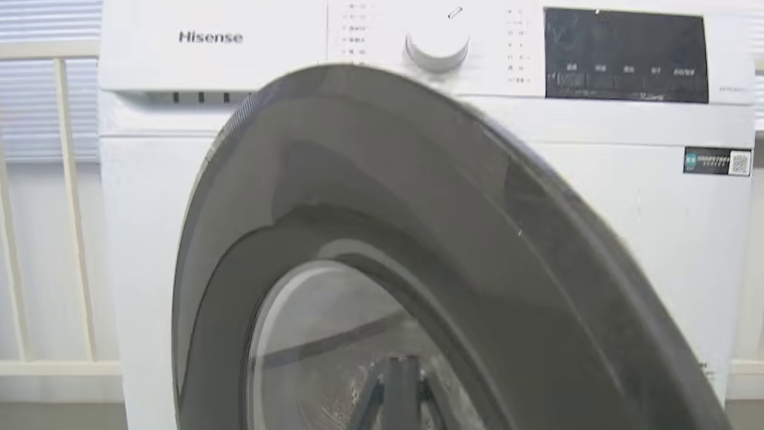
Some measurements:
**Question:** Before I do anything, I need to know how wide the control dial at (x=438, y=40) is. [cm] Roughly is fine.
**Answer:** Roughly 5cm.

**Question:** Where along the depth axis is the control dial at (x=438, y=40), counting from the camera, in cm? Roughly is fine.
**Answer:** 42cm.

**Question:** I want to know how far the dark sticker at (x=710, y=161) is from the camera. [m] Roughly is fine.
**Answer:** The dark sticker at (x=710, y=161) sits about 0.46m away.

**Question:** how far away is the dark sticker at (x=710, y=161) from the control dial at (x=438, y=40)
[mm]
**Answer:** I get 275mm.

